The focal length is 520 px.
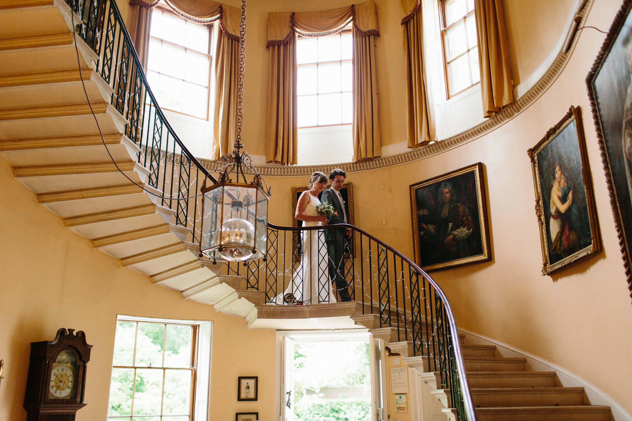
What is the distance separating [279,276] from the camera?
7.52 metres

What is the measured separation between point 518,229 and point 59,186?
15.9 feet

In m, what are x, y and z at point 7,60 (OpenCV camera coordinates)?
(-2.13, -1.04, 3.58)

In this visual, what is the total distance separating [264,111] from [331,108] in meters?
1.12

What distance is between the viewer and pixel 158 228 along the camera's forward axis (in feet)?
16.8

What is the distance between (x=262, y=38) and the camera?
8609 millimetres

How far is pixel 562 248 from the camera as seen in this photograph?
500cm

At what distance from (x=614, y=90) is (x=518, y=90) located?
8.08 ft

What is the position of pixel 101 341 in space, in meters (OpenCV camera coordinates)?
(-2.30, 1.41, 5.54)

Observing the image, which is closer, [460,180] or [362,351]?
[460,180]

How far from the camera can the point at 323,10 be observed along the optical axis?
8656mm

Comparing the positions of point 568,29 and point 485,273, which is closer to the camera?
point 568,29

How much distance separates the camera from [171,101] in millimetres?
7965

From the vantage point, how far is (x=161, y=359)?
6.46 meters

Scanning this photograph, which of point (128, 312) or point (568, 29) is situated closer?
point (568, 29)

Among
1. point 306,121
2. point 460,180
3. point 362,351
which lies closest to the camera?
point 460,180

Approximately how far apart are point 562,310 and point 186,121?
576 cm

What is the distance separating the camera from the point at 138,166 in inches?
177

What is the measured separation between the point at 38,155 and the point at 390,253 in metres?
4.74

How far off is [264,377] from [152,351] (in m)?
1.49

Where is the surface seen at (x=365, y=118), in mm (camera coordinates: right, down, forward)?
(757, -1409, 7910)

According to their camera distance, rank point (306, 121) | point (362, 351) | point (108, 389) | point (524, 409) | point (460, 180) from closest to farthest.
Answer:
point (524, 409), point (108, 389), point (460, 180), point (306, 121), point (362, 351)

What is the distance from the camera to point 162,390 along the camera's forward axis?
6348mm
